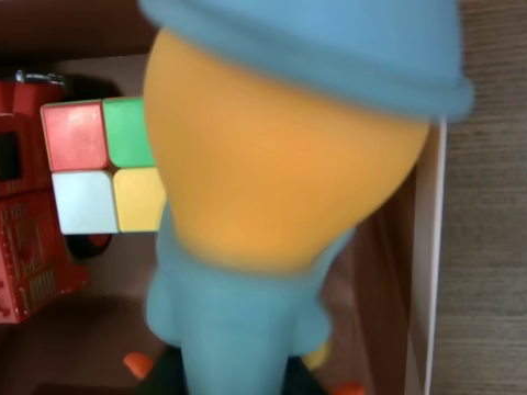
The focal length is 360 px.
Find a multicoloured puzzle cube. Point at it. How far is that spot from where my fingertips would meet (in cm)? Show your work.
Where the fingertips would meet: at (236, 327), depth ~ 9.5 cm
Multicoloured puzzle cube: at (107, 184), depth ~ 13.2 cm
Ahead = object depth - fingertip depth = 13.2 - 9.5 = 3.7 cm
Right of the fingertips ~ -4.8 cm
Down from the fingertips ~ -3.9 cm
Straight-line distance = sqrt(ahead**2 + right**2 + down**2) = sqrt(3.7**2 + (-4.8)**2 + (-3.9)**2) = 7.2 cm
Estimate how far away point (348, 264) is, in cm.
17.8
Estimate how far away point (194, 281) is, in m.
0.060
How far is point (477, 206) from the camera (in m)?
0.167
